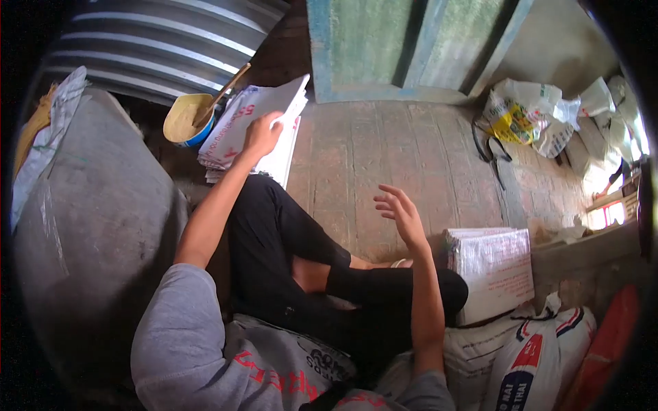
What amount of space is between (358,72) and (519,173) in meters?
0.859

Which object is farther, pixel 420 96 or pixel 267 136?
pixel 420 96

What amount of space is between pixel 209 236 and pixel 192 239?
1.41 inches

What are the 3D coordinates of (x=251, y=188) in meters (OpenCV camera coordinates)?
(-0.187, -0.049, 0.457)

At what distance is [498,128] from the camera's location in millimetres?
693

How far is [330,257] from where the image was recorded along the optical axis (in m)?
0.541

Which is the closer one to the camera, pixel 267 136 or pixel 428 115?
pixel 267 136

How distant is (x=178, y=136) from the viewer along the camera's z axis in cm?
57.6

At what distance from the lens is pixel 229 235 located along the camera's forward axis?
1.509 feet

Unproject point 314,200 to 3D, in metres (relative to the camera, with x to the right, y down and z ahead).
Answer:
(-0.062, -0.030, 0.686)

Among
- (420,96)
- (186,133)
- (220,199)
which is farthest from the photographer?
(420,96)

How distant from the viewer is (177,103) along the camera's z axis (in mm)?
548

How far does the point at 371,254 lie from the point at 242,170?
0.451m

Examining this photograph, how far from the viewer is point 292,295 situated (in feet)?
1.509

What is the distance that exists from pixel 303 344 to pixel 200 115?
79.5cm

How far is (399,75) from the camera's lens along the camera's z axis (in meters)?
0.663

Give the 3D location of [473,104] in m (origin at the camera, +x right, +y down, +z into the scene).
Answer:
(0.695, -0.518, 0.772)

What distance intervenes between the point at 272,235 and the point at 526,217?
3.294 ft

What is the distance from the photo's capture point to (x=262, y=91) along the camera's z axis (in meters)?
0.651

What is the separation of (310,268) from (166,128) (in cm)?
73.1

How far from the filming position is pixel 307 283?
49.5 centimetres

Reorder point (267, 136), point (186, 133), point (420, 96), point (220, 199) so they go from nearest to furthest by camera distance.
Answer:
point (220, 199) → point (267, 136) → point (186, 133) → point (420, 96)

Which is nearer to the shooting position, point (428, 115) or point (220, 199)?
point (220, 199)
